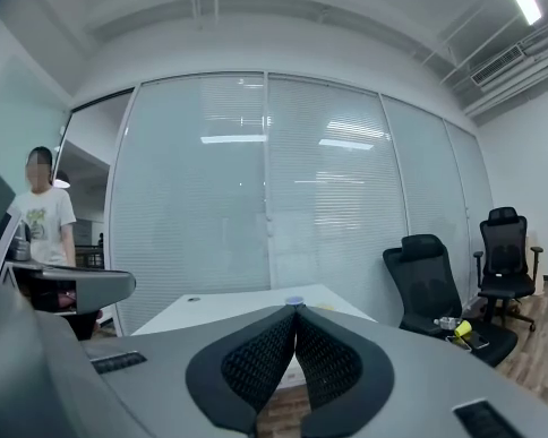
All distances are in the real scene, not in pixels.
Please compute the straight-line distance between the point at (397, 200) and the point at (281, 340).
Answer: 136.4 cm
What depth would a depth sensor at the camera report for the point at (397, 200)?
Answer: 107.3 cm
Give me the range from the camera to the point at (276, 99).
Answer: 110.6 cm
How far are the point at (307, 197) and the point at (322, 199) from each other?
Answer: 9.6 cm
